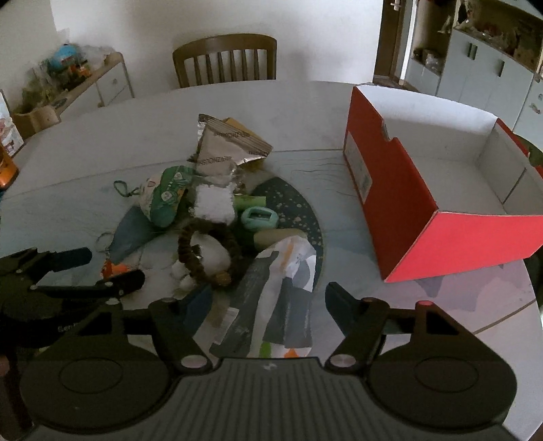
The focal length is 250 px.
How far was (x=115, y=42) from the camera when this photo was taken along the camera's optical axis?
2.609 ft

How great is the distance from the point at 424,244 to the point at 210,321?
0.186 metres

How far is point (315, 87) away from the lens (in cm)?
49.2

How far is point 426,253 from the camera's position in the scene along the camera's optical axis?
0.586 ft

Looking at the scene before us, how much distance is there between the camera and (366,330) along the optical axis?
0.070 m

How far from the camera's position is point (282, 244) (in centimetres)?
18.3

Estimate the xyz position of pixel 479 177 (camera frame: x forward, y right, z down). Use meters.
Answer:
(0.312, 0.353, -0.082)

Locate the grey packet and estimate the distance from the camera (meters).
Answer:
(272, 299), 0.159 meters

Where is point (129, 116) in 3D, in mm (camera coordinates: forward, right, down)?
(457, -305, -239)

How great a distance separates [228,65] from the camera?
95.4 centimetres

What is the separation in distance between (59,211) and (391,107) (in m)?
0.507

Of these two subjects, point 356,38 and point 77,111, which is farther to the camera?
point 356,38

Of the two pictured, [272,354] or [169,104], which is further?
[169,104]

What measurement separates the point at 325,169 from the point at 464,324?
0.252m

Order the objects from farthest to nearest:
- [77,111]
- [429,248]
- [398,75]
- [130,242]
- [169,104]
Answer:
[398,75], [77,111], [169,104], [130,242], [429,248]

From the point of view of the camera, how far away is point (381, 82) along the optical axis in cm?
230.2

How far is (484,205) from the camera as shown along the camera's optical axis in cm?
27.7

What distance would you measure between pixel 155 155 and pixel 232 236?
221 millimetres

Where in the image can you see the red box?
(400,204)

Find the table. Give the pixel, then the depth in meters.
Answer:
(102, 142), 0.403 meters
